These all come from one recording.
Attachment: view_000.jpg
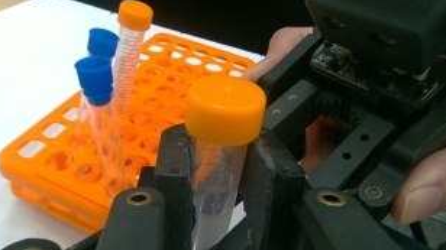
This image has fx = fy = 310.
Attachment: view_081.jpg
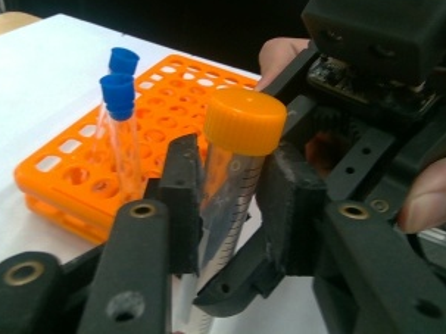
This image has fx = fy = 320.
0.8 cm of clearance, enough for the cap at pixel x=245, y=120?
Nope.
